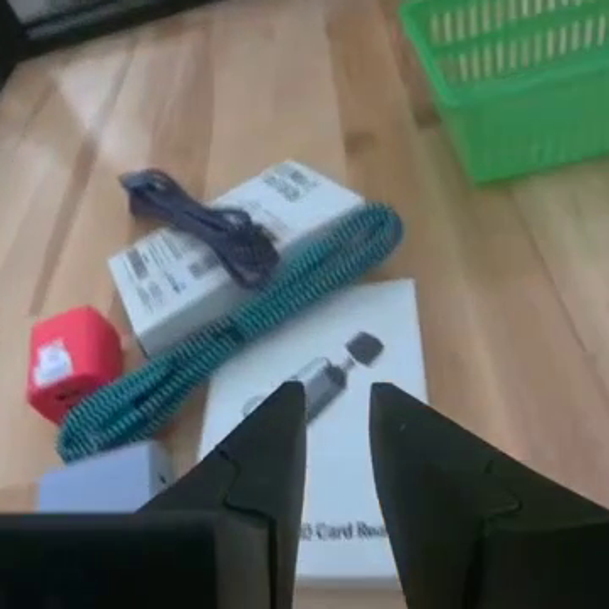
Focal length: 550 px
Measured from the gripper's fingertips, the closer of the small grey-blue adapter and the white card is the white card.
In the image, the sideways direction toward the white printed box at pixel x=208, y=254 for the gripper is left.
Keeping the gripper fixed, to line up with it the pink-red charger block at pixel x=70, y=362 would have to be pushed in this view to the right.
the on-screen vertical direction for getting the pink-red charger block at pixel x=70, y=362 to the white printed box at pixel x=208, y=254 is up
